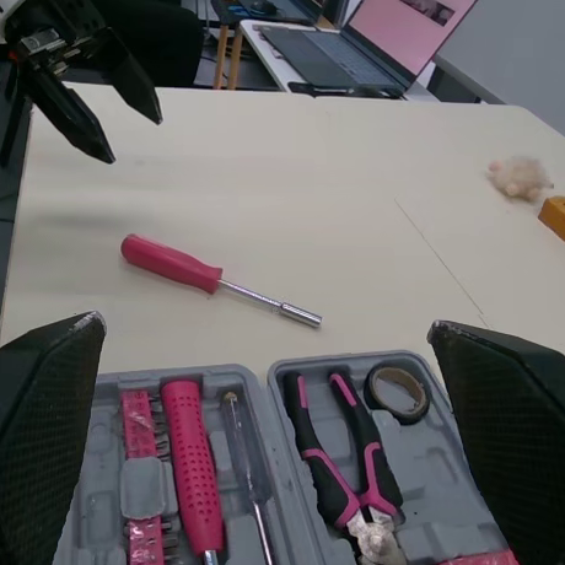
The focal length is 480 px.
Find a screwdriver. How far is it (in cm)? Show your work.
Position in the image: (148, 254)
Edges: (122, 245), (321, 320)
Apparent size = sqrt((321 - 122)**2 + (320 - 245)**2) = 213 px
True size ~ 17.2 cm
Depth = focal length * true size / apparent size = 480 * 17.2 / 213 = 38.8 cm
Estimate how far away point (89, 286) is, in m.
0.38
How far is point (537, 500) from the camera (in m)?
0.07
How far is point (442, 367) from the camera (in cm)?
9.9
